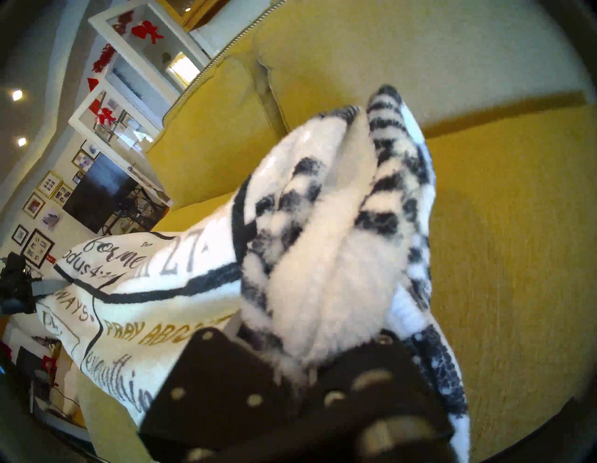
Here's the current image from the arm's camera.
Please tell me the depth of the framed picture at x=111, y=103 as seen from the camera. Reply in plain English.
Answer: Roughly 102 in.
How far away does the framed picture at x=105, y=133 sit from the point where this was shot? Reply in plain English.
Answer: About 111 in from the camera.
